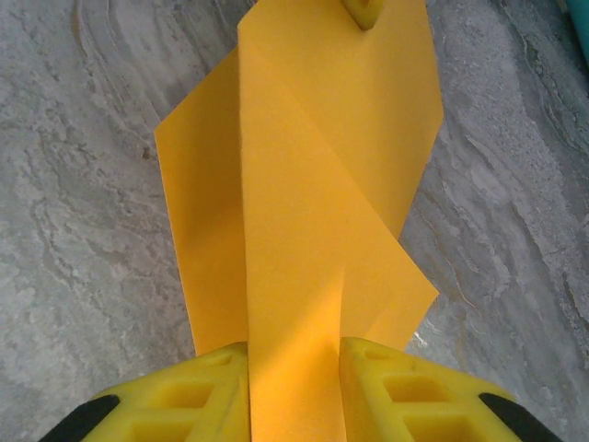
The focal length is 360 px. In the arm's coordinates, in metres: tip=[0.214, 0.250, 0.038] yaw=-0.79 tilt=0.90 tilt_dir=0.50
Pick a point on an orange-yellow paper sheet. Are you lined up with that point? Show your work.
Orange-yellow paper sheet: at (293, 157)
Spot straight below the gripper: (299, 357)
Gap right in the picture ≈ -0.010 m
Gap up in the picture ≈ 0.042 m
Picture right, in the arm's axes = (cos(yaw), sin(yaw)) = (cos(-0.79), sin(-0.79)) = (0.704, -0.710)
Picture up, in the arm's axes = (-sin(yaw), cos(yaw)) = (0.710, 0.704)
Move = gap right × picture right + gap up × picture up = -0.010 × (0.704, -0.710) + 0.042 × (0.710, 0.704) = (0.023, 0.037) m
New position = tip + move = (0.214, 0.250) + (0.023, 0.037) = (0.237, 0.287) m
Distance to move = √(0.023² + 0.037²) = 0.044 m
Lined up (within 0.02 m)? 0.044 ≥ 0.02, so no
